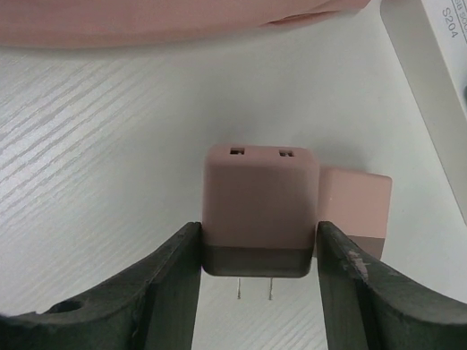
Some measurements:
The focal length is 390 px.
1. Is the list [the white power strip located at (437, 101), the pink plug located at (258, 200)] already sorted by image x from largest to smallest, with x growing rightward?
yes
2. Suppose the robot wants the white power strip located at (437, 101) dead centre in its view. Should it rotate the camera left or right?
right
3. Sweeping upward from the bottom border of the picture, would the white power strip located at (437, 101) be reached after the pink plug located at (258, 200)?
yes
